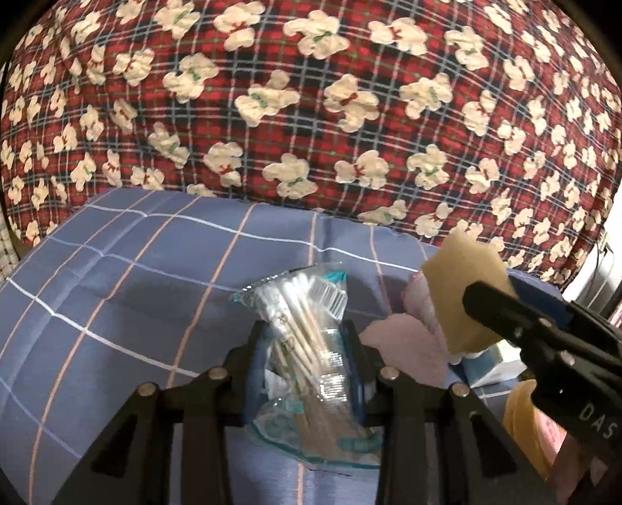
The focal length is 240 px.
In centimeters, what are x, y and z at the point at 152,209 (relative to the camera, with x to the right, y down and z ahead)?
(-21.8, -6.2, 28.0)

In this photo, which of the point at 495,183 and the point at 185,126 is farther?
the point at 495,183

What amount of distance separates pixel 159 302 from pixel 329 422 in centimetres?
16.4

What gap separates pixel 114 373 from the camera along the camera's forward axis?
0.355ft

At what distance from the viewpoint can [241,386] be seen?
6.9 cm

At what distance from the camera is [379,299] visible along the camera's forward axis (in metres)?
0.24

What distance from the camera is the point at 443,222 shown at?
1.242 ft

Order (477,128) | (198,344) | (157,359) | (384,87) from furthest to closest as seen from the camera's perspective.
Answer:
(477,128) → (384,87) → (198,344) → (157,359)

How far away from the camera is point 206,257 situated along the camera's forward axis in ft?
0.75

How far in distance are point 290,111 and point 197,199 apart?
0.598ft

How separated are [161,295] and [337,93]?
0.29m

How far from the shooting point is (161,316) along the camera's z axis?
6.30 inches

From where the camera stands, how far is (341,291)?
13.1 centimetres

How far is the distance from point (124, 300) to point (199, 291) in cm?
7.1

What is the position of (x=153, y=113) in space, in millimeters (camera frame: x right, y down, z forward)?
(-219, -201, 246)

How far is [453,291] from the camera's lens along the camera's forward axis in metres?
0.11

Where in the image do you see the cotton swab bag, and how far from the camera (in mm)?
(307,352), 100 mm

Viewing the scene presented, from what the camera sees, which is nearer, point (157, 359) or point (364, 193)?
point (157, 359)
